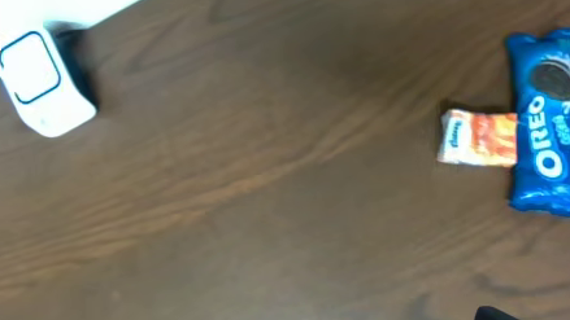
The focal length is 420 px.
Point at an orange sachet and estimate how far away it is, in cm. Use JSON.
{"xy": [479, 136], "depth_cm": 43.6}
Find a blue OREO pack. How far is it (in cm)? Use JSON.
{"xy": [547, 122], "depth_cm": 42.2}
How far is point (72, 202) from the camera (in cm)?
58.6
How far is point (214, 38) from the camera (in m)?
0.583
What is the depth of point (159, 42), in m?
0.606
